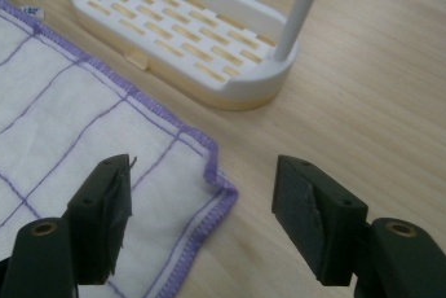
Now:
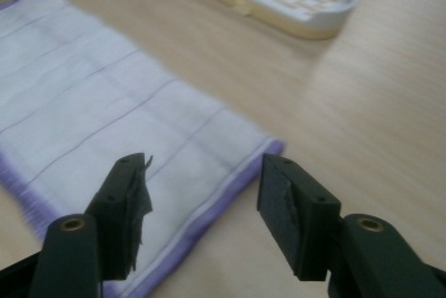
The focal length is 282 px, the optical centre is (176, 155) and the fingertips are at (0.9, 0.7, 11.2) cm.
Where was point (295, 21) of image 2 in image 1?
[206, 88]
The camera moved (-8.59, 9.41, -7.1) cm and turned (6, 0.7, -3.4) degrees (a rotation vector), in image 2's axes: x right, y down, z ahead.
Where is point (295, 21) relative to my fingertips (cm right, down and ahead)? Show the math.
Same point in image 1: (206, 88)
Lens distortion: small
With the camera's turn undone = (206, 88) rotated by (-6, -0.7, 3.4) degrees = (205, 120)
Shift in y = 120 - 21 = 99 px
Pixels from centre = 120 - 155 = -35 px
Depth = (focal length * move down - pixels from centre * move ahead) / shift = (282 * 9.41 - (-35) * (-7.1)) / 99 = (2653.62 - 248.5) / 99 = 2405.12 / 99 = 24.3 cm
Right of the camera = (x - centre x) * depth / focal length = (295 - 176) * 24.3 / 282 = 10.3 cm
Down from the camera = (y - centre y) * depth / focal length = (21 - 155) * 24.3 / 282 = -11.5 cm
From the fingertips = (right, down, depth) - fingertips = (10.3, -11.5, 24.3) - (0.9, 0.7, 11.2) = (9.4, -12.2, 13.1) cm
If I closed now, would that point be between the fingertips? no
